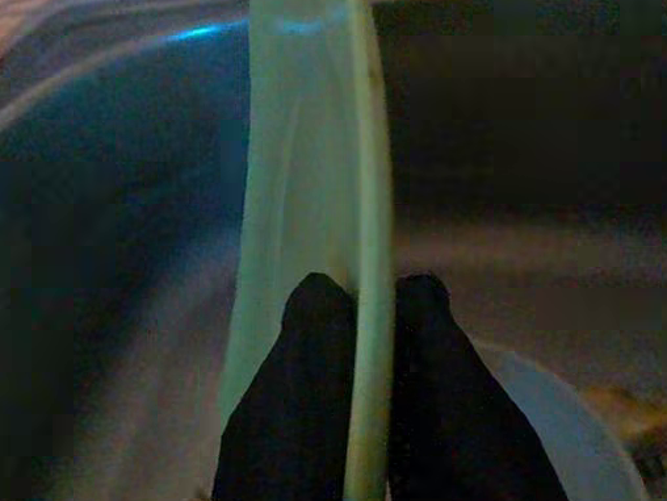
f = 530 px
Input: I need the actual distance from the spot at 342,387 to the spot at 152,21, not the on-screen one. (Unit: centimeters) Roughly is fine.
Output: 31 centimeters.
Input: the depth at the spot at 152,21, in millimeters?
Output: 312 millimeters.
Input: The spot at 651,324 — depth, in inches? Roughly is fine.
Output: 12 inches.
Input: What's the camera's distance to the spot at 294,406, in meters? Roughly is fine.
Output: 0.06 meters.
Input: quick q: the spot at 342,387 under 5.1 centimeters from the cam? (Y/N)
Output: N.
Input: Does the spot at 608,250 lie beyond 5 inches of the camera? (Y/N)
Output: Y.
